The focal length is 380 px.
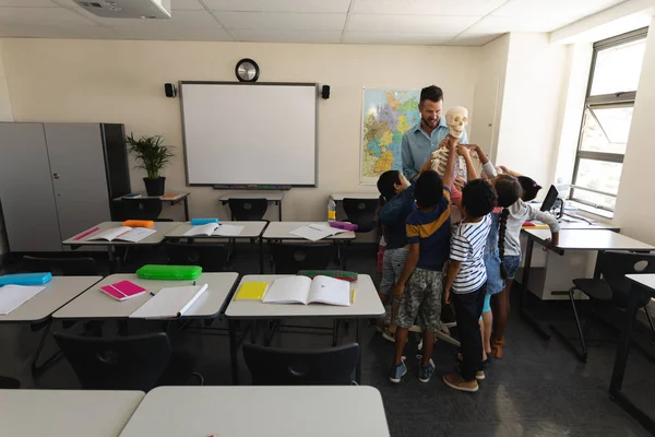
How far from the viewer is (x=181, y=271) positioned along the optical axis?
7.05 feet

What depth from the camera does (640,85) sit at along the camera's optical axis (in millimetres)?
3117

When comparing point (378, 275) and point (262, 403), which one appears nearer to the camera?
point (262, 403)

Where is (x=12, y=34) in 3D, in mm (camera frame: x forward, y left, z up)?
(4387, 3676, 2147)

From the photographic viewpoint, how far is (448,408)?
2152 millimetres

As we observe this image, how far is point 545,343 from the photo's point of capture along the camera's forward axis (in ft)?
9.32

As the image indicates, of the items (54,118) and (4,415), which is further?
(54,118)

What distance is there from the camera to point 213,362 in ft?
8.45

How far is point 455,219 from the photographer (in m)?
2.42

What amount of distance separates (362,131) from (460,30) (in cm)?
160

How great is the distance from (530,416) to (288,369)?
159 cm

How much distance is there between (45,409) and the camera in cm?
114

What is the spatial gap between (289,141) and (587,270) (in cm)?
354

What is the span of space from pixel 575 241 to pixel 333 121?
10.2 feet

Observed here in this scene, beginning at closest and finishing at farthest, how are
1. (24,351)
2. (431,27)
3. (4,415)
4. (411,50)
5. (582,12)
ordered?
(4,415) → (24,351) → (582,12) → (431,27) → (411,50)

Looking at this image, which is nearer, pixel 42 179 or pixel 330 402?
pixel 330 402

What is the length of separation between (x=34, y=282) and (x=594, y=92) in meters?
5.12

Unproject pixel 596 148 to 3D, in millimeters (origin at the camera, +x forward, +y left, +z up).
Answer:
(3941, -2822, 738)

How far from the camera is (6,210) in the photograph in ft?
14.9

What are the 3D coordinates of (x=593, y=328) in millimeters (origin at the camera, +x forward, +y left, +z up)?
(3066, -2169, -895)

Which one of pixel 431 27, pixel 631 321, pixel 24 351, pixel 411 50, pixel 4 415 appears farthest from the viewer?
pixel 411 50

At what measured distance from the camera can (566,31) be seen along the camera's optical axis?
3725 millimetres

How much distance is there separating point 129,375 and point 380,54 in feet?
14.7
